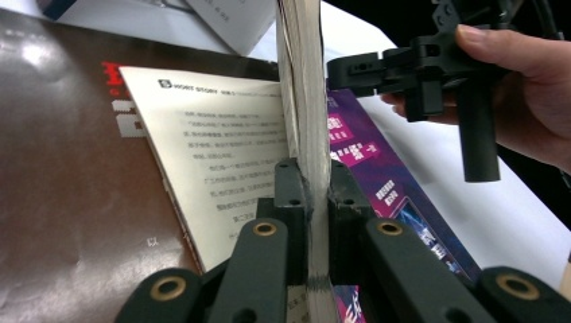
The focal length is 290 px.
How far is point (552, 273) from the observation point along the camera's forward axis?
11.86 inches

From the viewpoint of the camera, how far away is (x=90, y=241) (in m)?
0.095

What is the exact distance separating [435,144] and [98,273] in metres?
0.368

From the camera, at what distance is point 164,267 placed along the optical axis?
102 millimetres

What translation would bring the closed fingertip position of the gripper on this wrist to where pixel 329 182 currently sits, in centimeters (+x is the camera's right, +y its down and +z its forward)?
(0.4, 0.0, -2.1)

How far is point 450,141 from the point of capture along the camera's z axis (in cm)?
39.8

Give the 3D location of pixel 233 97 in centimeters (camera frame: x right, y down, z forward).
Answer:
(-3.2, -4.0, 18.5)

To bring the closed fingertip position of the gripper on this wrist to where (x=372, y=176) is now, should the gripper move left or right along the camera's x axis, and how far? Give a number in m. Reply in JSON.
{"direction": "right", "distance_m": 0.052}

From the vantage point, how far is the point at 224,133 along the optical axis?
0.161 m

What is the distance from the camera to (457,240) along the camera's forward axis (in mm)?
215

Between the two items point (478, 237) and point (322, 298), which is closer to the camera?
point (322, 298)

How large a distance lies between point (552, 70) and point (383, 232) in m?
0.208

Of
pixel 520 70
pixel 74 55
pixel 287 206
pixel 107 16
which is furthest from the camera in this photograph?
pixel 520 70

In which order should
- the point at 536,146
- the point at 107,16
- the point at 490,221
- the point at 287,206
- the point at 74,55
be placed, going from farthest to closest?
the point at 490,221 > the point at 536,146 > the point at 107,16 > the point at 74,55 > the point at 287,206

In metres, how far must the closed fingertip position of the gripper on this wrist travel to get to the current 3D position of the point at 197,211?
0.050

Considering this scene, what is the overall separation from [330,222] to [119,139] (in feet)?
0.319

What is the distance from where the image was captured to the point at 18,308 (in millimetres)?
77

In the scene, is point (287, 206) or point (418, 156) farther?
point (418, 156)

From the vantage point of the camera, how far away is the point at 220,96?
17.9 centimetres

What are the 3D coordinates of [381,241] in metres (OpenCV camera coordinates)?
(0.021, 0.017, 0.063)

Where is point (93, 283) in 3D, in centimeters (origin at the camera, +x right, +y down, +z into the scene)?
(-5.8, 3.8, 8.9)

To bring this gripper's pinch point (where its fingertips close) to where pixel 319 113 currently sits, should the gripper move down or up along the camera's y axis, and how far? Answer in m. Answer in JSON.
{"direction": "up", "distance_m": 0.022}

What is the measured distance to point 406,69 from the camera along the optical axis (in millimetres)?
212

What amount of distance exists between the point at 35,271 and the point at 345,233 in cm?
8.9

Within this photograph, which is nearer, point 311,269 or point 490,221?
point 311,269

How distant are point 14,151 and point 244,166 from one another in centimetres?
9.0

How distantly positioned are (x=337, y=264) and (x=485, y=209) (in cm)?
31.5
